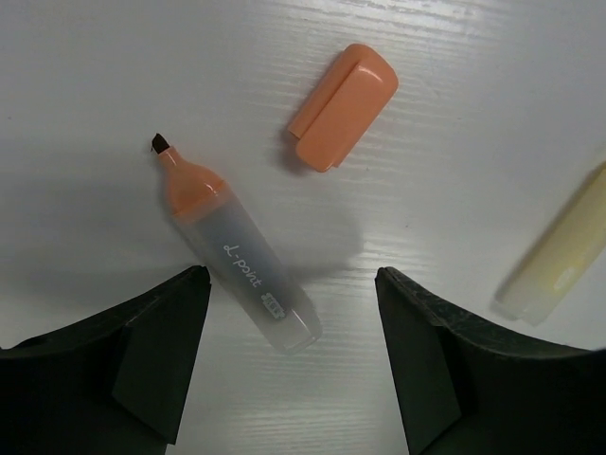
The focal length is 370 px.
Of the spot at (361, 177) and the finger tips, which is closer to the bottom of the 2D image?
the finger tips
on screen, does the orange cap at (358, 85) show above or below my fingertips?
above
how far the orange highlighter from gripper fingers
roughly 0.030 m
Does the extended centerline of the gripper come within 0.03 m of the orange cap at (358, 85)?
no
